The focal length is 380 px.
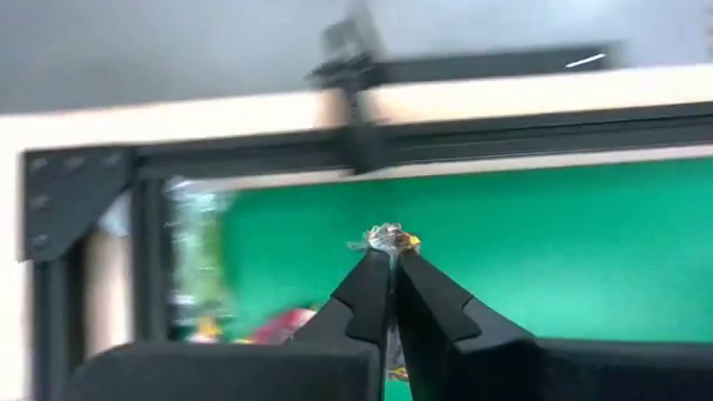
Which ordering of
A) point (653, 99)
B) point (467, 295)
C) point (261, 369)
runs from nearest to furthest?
point (261, 369) → point (467, 295) → point (653, 99)

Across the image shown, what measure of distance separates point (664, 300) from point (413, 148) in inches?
6.15

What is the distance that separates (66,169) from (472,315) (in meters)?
0.225

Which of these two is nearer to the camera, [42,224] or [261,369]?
[261,369]

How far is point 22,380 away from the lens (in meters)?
0.201

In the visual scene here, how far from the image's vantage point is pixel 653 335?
19.8cm

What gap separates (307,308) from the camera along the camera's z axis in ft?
0.671

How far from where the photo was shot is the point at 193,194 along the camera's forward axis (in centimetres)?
20.4

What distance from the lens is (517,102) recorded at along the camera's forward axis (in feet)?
0.656

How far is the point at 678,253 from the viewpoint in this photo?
201 millimetres

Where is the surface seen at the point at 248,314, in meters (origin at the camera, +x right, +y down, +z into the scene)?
(-0.059, 0.062, 0.208)

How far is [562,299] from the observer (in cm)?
20.2

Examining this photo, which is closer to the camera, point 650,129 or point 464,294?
point 464,294

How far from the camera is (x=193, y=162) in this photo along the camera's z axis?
203 millimetres

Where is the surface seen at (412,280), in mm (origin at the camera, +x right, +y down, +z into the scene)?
(12, 17, 81)

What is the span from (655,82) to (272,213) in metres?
0.216

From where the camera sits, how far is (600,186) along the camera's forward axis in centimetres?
20.5

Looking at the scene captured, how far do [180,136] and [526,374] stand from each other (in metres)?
0.207

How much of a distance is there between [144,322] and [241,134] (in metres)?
0.112

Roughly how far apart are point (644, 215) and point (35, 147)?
334mm

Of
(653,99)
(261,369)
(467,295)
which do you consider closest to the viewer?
(261,369)

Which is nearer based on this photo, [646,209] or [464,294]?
[464,294]

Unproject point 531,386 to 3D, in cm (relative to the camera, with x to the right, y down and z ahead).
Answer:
(1.7, 1.8, 3.7)
